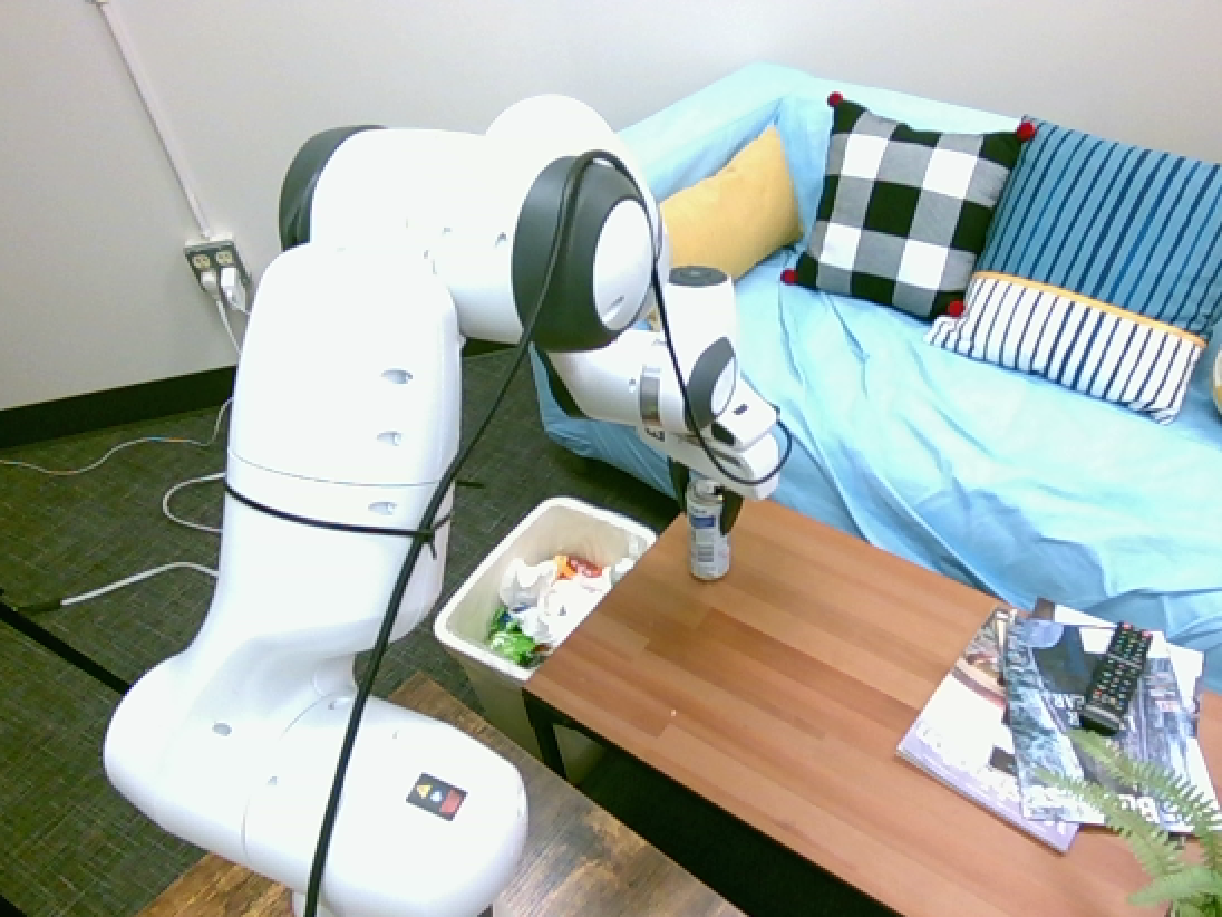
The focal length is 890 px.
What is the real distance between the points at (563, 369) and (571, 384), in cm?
3.1
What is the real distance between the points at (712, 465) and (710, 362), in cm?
20.3
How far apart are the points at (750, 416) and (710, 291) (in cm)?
15.1
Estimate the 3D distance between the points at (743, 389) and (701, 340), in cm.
14.0
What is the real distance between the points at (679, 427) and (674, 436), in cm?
18.3
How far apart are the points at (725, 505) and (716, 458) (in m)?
0.076
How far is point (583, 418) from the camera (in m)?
0.906
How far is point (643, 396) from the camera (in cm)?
85.6
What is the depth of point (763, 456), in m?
0.980
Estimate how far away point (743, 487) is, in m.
1.015
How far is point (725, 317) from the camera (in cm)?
89.8
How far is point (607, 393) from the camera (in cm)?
86.5
